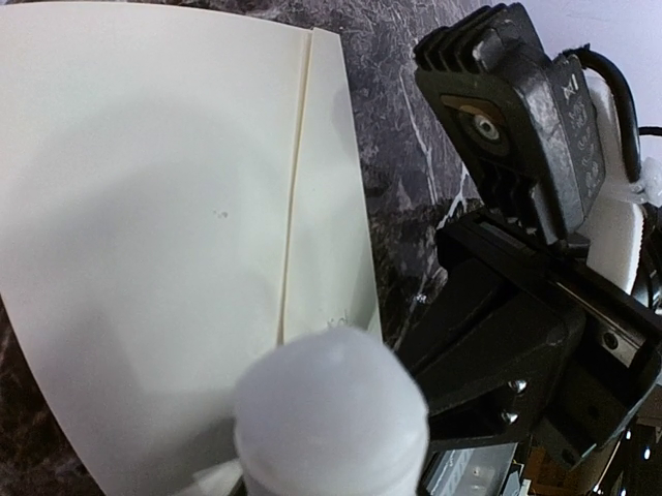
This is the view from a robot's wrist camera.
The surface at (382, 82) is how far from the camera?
The surface at (382, 82) is at a depth of 0.142 m.

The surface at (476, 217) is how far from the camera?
The surface at (476, 217) is at a depth of 0.136 m.

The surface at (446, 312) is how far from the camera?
The surface at (446, 312) is at a depth of 0.107 m.

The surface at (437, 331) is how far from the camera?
The surface at (437, 331) is at a depth of 0.104 m.

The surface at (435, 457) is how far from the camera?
The surface at (435, 457) is at a depth of 0.194 m.

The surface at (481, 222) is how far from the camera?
The surface at (481, 222) is at a depth of 0.137 m.

